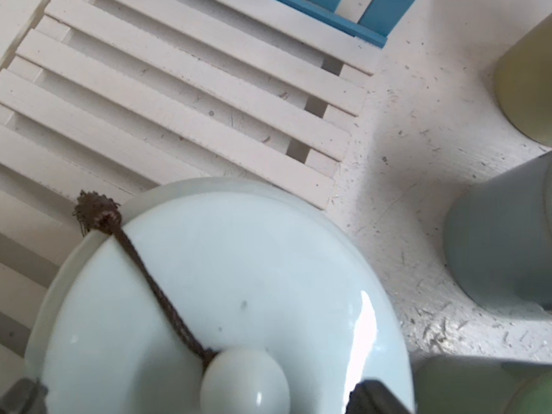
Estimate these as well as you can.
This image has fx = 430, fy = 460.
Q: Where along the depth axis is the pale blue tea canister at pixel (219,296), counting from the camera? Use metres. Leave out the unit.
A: 0.114
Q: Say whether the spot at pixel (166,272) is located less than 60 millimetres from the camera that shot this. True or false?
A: False
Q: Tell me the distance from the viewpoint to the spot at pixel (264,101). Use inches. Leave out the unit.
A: 10.5
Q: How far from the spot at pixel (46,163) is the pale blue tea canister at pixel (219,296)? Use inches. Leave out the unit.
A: 6.7
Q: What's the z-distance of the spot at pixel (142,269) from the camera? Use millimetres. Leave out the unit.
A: 111
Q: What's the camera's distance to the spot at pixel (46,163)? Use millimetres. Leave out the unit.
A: 230
